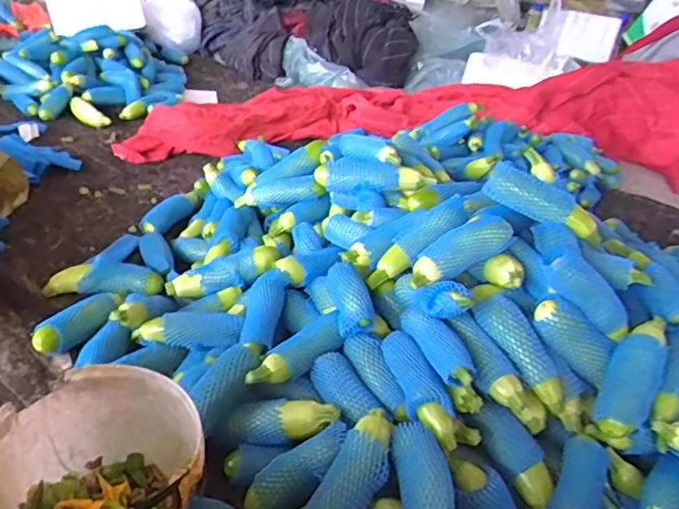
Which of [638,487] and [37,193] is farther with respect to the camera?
[37,193]

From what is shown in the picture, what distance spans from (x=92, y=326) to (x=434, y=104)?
1886mm

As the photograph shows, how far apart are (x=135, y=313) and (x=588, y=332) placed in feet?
2.670

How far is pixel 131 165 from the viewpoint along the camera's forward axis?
1.844m

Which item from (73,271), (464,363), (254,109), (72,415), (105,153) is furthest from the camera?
(254,109)

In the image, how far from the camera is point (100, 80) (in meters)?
2.437

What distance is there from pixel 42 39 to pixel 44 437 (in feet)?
6.858

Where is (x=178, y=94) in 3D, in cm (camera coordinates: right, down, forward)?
(-68.1, -67.6, 243.8)

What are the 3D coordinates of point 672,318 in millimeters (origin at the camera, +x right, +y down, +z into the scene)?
(580, 112, 1046)

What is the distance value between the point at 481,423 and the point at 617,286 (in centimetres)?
36.4

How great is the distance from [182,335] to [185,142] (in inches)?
40.25

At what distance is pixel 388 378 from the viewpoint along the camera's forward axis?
953 millimetres

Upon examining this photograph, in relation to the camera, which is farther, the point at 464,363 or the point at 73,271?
the point at 73,271

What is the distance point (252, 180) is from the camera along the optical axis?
152.8cm

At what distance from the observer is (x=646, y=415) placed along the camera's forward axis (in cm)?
90.2

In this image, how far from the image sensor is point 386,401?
3.061ft

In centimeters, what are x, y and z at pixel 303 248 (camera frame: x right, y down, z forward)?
(-7.9, -1.2, 128.2)

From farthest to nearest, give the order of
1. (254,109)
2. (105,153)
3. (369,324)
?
(254,109)
(105,153)
(369,324)

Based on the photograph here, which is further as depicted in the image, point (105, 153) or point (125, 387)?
point (105, 153)

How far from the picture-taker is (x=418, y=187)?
4.446 feet

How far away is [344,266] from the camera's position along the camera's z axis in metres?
1.107

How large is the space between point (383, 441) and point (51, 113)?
72.49 inches

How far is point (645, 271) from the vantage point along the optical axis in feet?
3.620
